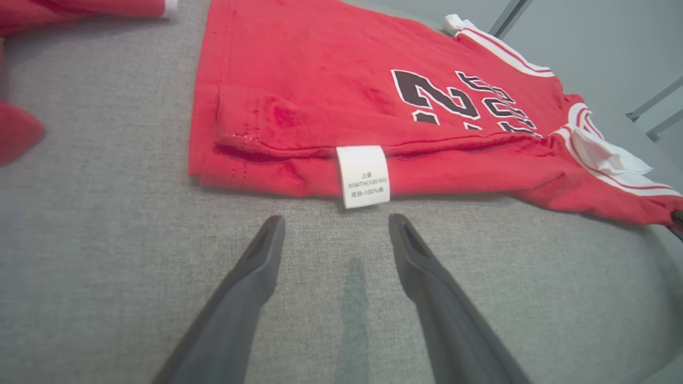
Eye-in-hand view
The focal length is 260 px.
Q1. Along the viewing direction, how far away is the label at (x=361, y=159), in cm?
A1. 13.1 centimeters from the camera.

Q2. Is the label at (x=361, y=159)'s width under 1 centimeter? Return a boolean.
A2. false

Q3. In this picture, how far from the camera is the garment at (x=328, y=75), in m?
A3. That's 0.181 meters.

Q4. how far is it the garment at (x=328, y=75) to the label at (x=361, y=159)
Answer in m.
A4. That's roughly 0.086 meters.

